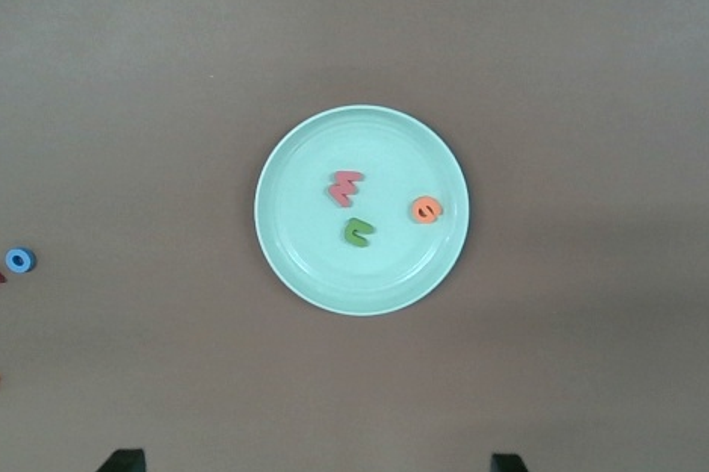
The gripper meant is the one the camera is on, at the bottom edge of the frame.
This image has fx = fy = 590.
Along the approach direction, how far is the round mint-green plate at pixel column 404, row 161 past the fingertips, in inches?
15.7in along the approach axis.
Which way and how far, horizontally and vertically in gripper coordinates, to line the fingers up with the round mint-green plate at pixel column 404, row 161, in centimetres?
Go 5.4cm right and 10.1cm up.
